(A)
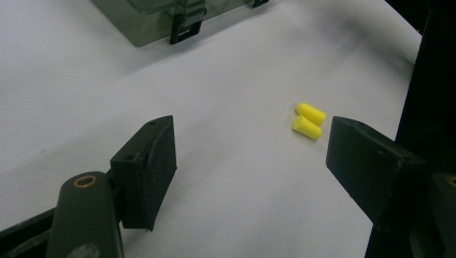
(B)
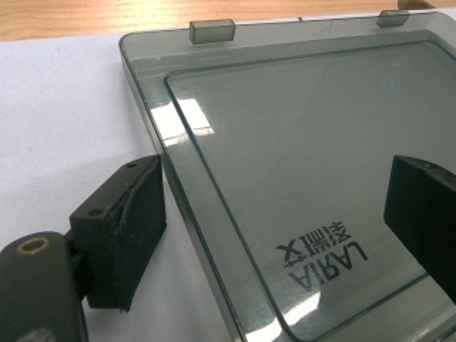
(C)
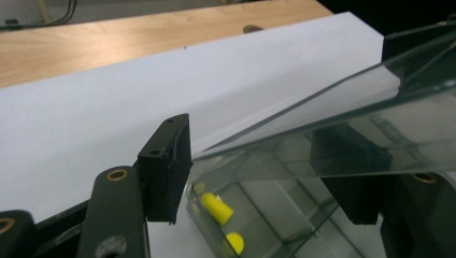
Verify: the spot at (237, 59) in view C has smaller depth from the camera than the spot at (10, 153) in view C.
no

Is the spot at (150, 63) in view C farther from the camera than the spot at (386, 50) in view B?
yes

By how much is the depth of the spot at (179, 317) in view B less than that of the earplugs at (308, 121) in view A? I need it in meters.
0.104

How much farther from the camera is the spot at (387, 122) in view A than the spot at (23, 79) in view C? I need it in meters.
0.041

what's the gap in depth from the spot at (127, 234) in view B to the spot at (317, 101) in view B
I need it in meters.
0.080

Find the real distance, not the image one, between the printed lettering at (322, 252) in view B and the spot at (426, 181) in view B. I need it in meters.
0.039

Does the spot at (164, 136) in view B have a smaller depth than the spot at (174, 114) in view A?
yes

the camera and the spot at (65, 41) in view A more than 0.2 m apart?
no

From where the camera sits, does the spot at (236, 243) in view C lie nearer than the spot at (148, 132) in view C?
yes

